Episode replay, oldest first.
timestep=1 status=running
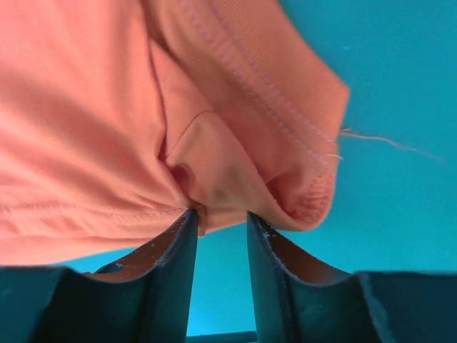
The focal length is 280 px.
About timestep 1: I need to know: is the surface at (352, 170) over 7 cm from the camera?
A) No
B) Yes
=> B)
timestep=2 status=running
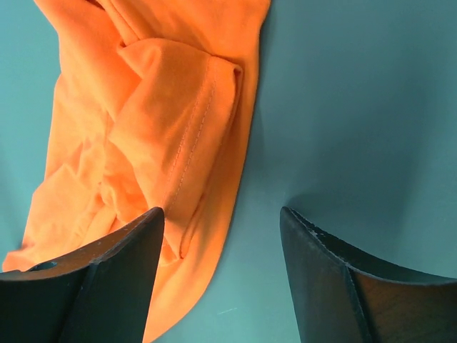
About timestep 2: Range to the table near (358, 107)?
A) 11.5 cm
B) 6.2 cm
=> A)
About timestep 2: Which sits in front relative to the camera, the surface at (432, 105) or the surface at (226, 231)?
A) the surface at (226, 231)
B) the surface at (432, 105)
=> B)
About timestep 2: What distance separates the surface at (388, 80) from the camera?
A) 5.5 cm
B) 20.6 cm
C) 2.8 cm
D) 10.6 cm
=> D)
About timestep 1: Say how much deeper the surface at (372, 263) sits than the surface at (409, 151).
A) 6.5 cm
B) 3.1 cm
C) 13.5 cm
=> B)
